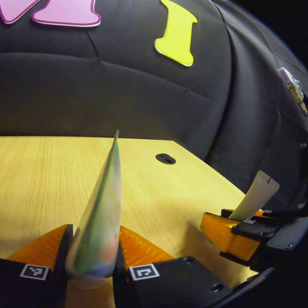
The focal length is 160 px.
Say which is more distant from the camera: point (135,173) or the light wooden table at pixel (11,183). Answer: Point (135,173)
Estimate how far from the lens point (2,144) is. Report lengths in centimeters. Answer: 23.7 centimeters
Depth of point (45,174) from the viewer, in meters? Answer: 0.217 meters
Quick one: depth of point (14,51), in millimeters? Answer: 163 millimeters
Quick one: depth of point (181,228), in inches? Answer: 8.4 inches
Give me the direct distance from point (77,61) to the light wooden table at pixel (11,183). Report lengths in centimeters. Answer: 31.2 centimeters
